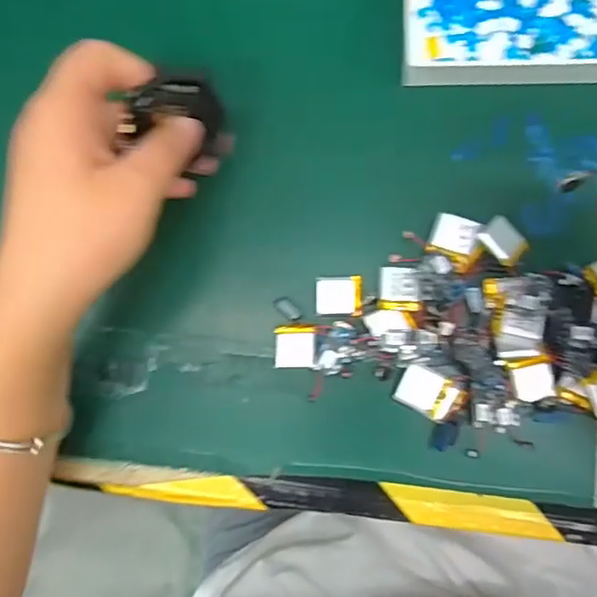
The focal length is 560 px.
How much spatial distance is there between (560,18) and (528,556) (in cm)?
34.3

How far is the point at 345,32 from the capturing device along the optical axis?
32.2 cm

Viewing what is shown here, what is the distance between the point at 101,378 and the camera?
309 mm

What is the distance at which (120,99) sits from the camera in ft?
0.818

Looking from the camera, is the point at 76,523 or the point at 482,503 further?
the point at 76,523

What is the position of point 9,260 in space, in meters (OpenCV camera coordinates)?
(-0.119, -0.016, 0.230)

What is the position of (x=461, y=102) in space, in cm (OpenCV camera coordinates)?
(9.0, -10.8, 30.7)

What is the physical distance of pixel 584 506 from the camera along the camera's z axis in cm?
28.2

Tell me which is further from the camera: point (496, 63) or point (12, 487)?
point (496, 63)

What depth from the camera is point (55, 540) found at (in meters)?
1.041

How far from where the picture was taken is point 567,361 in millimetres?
281

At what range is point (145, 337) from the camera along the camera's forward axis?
31.2 centimetres

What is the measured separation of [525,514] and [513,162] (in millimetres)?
184

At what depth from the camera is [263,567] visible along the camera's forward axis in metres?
0.385

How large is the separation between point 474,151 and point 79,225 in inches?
8.18

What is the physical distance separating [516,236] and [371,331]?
0.089m

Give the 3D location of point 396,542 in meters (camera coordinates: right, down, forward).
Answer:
(0.065, 0.161, 0.367)

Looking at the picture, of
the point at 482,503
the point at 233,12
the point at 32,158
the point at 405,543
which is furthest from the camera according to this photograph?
the point at 405,543

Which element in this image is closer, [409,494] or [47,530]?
[409,494]

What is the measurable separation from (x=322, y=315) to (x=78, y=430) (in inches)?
5.81

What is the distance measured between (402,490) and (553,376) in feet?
0.315

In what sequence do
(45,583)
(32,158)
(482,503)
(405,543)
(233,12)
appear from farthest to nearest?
(45,583), (405,543), (233,12), (482,503), (32,158)

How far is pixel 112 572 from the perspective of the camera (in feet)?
3.466
